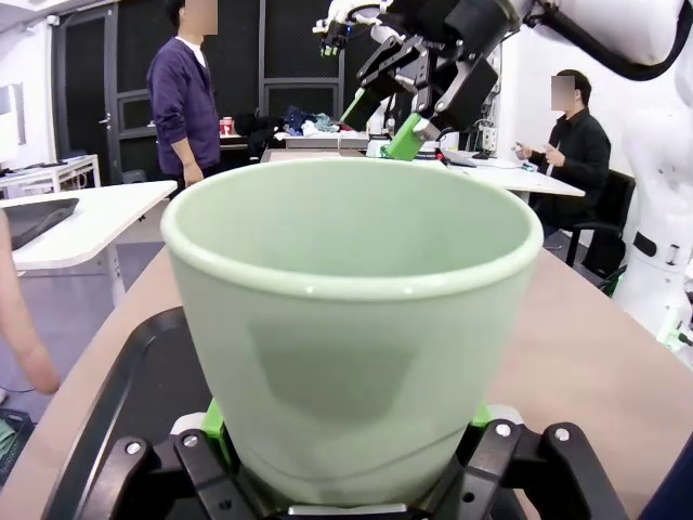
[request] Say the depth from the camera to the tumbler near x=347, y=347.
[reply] 5.9 centimetres
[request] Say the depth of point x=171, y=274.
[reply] 46.2 centimetres
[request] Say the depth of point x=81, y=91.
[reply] 344.8 centimetres
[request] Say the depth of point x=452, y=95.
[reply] 24.7 centimetres
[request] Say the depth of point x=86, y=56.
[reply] 330.8 centimetres
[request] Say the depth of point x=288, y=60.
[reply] 387.7 centimetres
